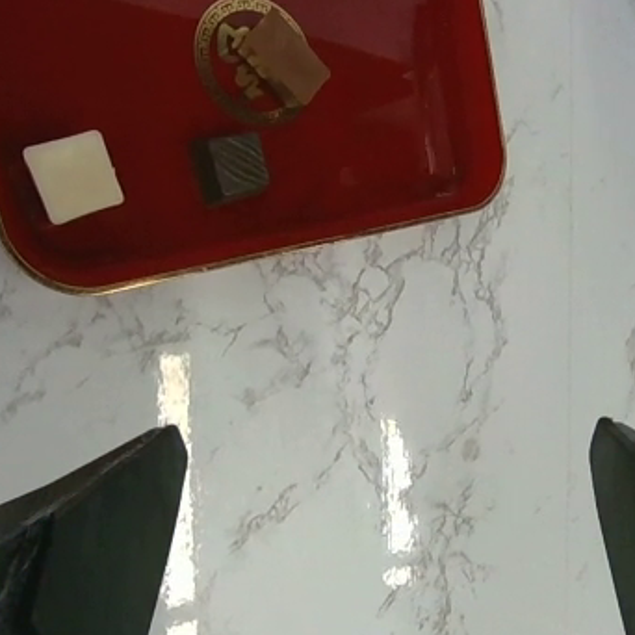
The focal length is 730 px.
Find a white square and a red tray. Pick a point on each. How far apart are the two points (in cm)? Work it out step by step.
White square: at (73, 169), depth ≈ 25.5 cm
Red tray: at (110, 49), depth ≈ 27.8 cm
Gap across the image ≈ 5.2 cm
Depth gap = 27.8 − 25.5 = 2.3 cm
Straight-line distance = √(gap across the image² + depth gap²) = √(5.2² + 2.3²) = 5.7 cm
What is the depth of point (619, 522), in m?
0.130
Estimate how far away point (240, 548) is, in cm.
32.2
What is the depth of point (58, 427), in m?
0.276
